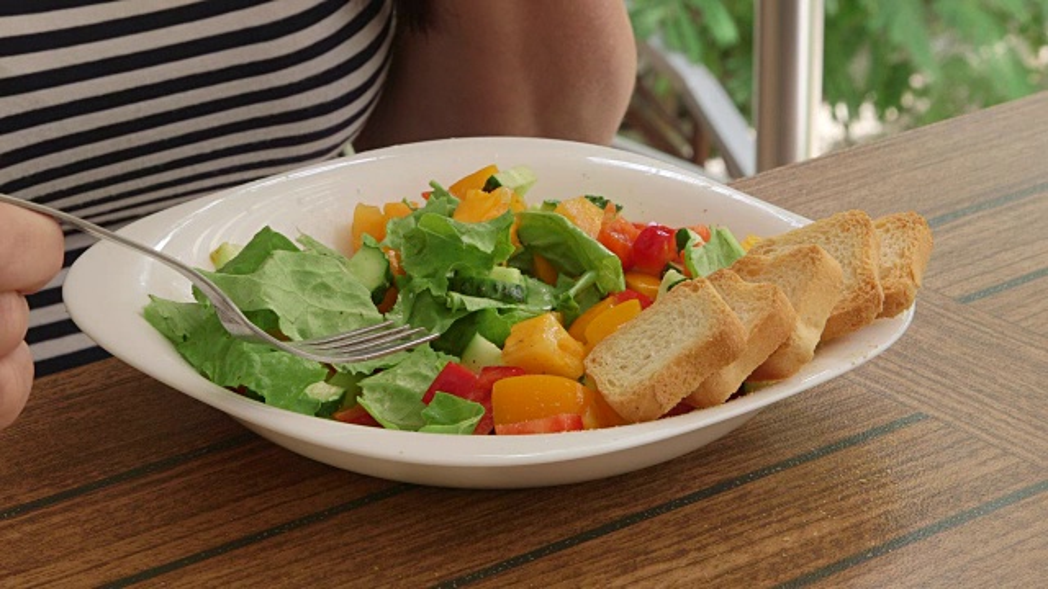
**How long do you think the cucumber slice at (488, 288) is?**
About 3 centimeters

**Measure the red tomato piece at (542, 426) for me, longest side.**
About 3 centimeters

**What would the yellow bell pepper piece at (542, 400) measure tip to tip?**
About 3 centimeters

